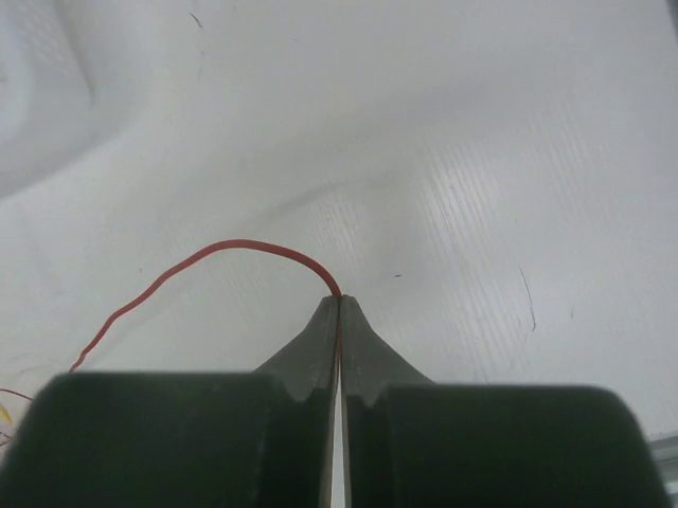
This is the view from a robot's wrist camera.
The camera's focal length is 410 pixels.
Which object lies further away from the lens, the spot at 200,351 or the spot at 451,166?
The spot at 200,351.
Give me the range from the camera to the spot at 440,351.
32.3 centimeters.
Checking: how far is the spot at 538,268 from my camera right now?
30.3 centimeters.
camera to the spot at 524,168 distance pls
30.4 centimeters.
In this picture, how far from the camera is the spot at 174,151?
34.5 centimeters.
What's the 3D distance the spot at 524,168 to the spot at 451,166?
5.3 centimeters.
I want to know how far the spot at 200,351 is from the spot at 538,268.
28.6 centimeters.
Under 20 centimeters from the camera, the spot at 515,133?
Nope.
